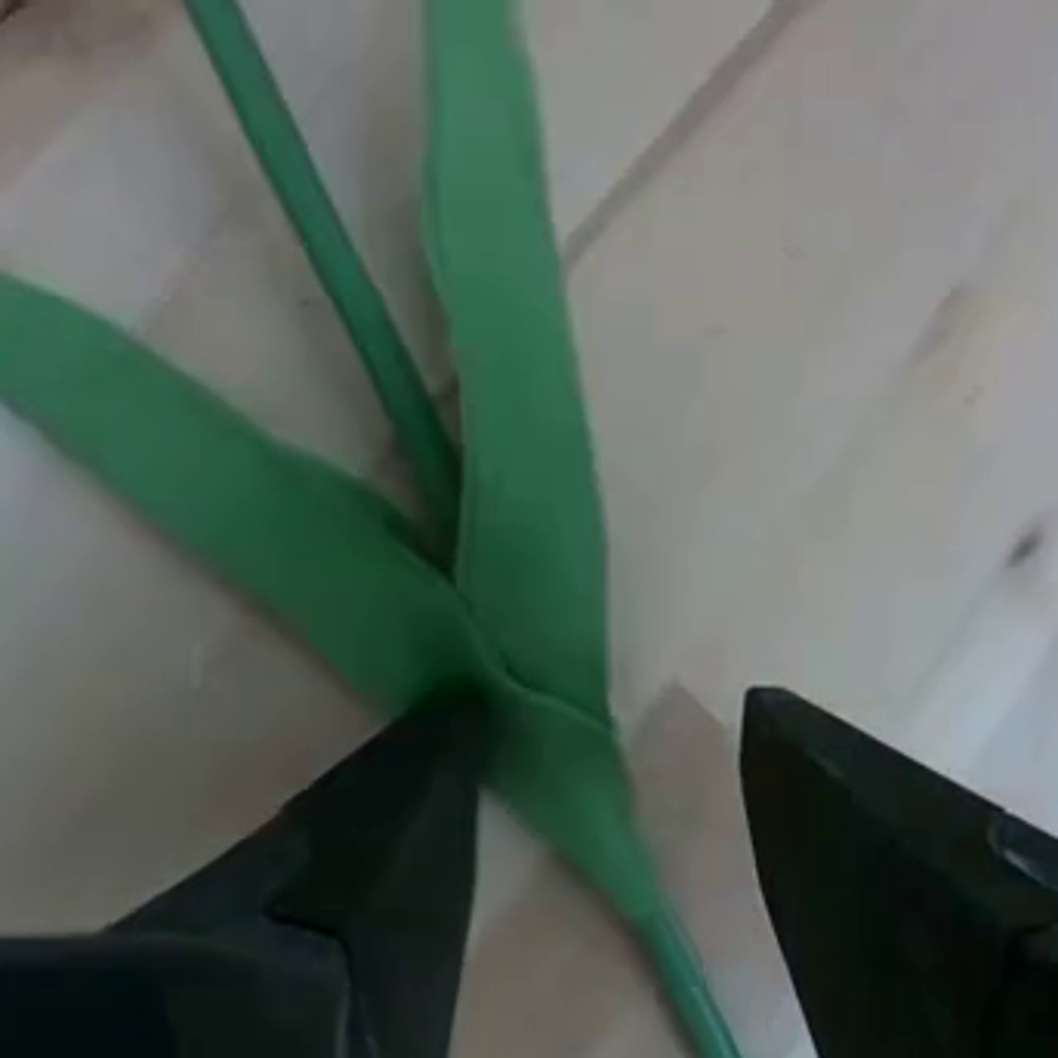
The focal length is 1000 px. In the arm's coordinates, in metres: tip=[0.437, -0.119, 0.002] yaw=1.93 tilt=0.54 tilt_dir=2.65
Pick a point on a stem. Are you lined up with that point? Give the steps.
Stem: at (584, 809)
Spot straight below the gripper: (608, 739)
Offset right in the picture: about -0.004 m
Offset up in the picture: about -0.007 m
Picture right, in the arm's axes = (cos(yaw), sin(yaw)) = (cos(1.93), sin(1.93)) = (-0.352, 0.936)
Picture up, in the arm's axes = (-sin(yaw), cos(yaw)) = (-0.936, -0.352)
Move = offset right * picture right + offset up * picture up = -0.004 * (-0.352, 0.936) + (-0.007) * (-0.936, -0.352) = (0.008, -0.001) m
Target = tip + move = (0.437, -0.119) + (0.008, -0.001) = (0.445, -0.120) m
Distance to move = sqrt(0.008^2 + (-0.001)^2) = 0.008 m
Lined up (within 0.02 m)? 0.008 < 0.02, so yes
